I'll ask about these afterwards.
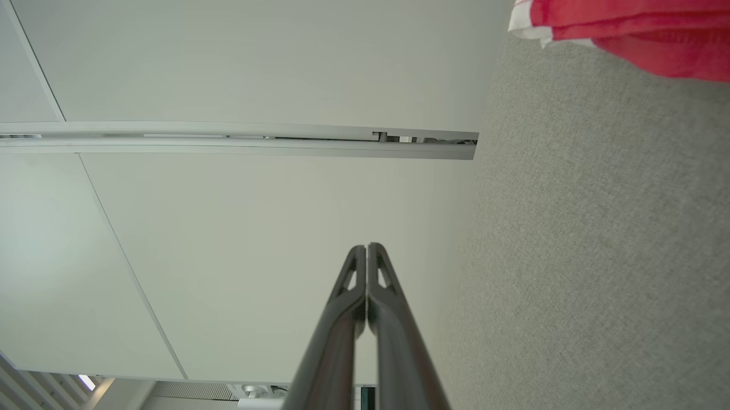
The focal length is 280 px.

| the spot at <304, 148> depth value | 0.675 m |
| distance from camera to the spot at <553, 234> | 0.203 m |
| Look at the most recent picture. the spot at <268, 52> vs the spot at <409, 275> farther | the spot at <409, 275> |
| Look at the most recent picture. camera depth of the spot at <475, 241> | 0.346 m |
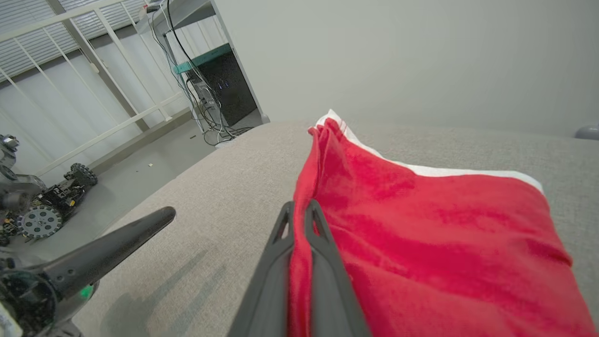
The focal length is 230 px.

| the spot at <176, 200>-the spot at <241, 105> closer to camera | the spot at <176, 200> |
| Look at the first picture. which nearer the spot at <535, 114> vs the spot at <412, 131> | the spot at <535, 114> |
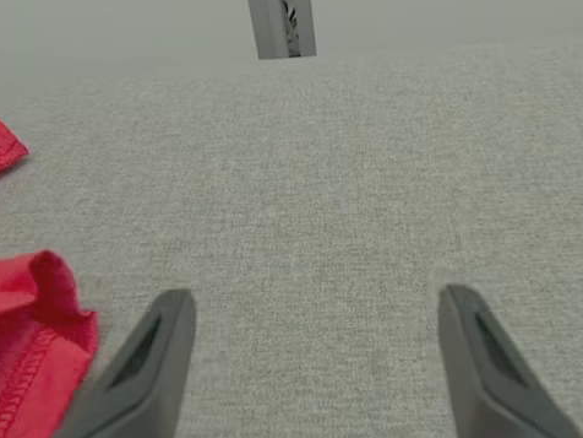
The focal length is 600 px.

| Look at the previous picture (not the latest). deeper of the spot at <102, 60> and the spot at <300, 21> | the spot at <102, 60> |
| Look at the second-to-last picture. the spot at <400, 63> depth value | 0.559 m |
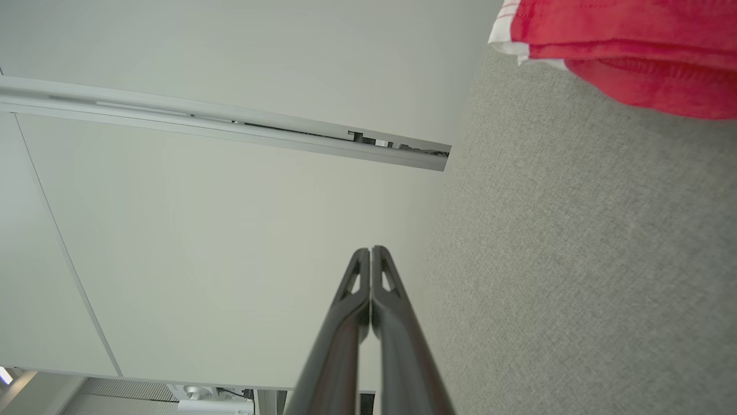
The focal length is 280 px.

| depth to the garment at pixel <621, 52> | 0.092 m |
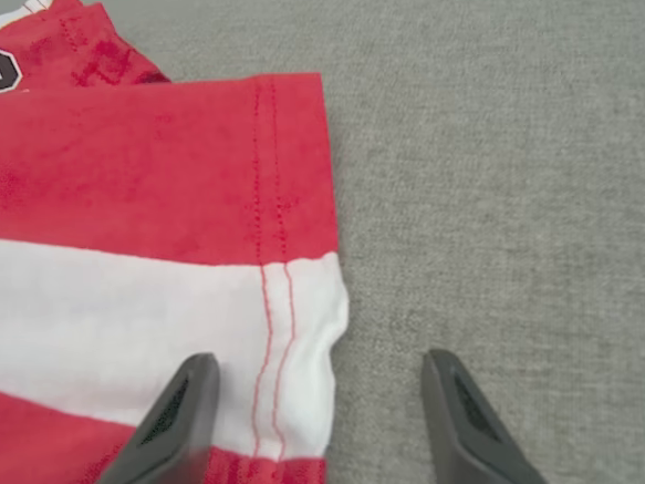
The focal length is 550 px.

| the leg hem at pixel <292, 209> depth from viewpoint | 0.129 m |
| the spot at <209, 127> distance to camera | 0.152 m |
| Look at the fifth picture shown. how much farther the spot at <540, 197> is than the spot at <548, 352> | 0.029 m |
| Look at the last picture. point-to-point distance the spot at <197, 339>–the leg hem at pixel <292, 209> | 0.039 m |
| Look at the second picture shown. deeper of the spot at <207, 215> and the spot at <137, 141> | the spot at <137, 141> |
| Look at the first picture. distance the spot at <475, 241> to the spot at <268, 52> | 0.560 m |
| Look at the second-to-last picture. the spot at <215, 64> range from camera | 0.572 m |
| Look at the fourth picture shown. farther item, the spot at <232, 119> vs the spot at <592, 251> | the spot at <232, 119> |
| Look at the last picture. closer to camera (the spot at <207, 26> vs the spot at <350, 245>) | the spot at <350, 245> |
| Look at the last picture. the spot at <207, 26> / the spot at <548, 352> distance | 0.198 m |
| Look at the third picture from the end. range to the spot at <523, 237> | 0.211 m |
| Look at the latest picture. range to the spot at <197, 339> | 0.107 m |
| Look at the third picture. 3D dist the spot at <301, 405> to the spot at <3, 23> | 0.666 m |
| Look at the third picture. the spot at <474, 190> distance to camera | 0.236 m |
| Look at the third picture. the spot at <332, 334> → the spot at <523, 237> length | 0.080 m |
